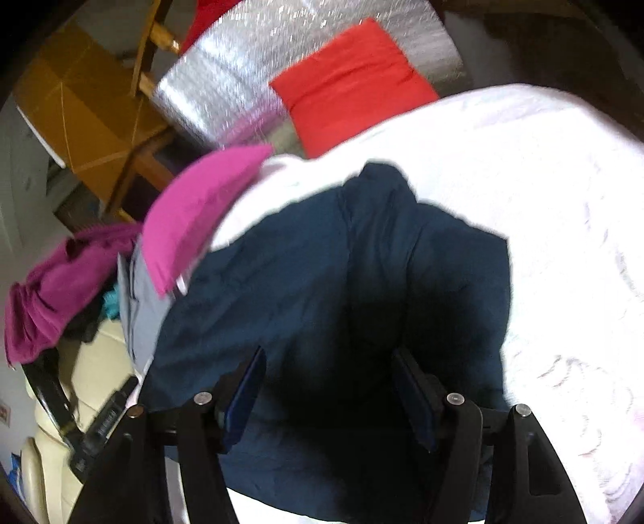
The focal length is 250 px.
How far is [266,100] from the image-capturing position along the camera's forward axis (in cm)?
67.0

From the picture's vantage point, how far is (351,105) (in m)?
0.499

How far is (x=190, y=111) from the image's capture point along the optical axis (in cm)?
66.7

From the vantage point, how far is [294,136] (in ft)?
2.618

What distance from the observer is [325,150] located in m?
0.546

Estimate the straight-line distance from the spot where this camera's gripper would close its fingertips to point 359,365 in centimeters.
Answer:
2.3

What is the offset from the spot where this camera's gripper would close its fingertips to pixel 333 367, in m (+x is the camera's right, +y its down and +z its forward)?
(0.003, 0.015, 0.015)

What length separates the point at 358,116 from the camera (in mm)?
497

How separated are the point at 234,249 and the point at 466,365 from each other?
27.5 centimetres

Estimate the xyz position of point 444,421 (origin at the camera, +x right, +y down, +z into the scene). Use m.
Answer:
(0.039, 0.046, 0.065)

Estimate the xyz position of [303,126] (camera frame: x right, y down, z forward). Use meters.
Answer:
(-0.061, -0.427, 0.582)

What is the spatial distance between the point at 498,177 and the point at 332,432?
0.276 metres

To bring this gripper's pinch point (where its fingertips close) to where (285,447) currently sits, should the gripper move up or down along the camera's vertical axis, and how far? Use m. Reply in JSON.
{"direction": "down", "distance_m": 0.065}

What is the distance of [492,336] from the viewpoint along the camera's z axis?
0.110 metres

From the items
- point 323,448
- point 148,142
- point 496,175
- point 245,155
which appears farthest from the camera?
point 148,142

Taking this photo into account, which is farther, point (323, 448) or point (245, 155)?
point (245, 155)

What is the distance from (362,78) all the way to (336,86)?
74mm

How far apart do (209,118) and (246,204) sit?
56.8cm

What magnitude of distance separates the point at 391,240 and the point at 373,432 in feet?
0.410

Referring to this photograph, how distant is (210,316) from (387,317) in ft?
0.636

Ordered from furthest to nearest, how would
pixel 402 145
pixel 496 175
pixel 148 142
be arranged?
1. pixel 148 142
2. pixel 402 145
3. pixel 496 175

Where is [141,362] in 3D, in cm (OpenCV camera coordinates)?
(-52.9, 23.0, 53.7)

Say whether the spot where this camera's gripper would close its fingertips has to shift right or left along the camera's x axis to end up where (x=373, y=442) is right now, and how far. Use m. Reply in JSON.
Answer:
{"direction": "right", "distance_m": 0.024}

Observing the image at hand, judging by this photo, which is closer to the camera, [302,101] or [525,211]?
[525,211]

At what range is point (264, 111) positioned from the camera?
2.320ft

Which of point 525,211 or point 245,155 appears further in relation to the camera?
point 245,155

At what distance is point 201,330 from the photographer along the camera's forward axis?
242 millimetres
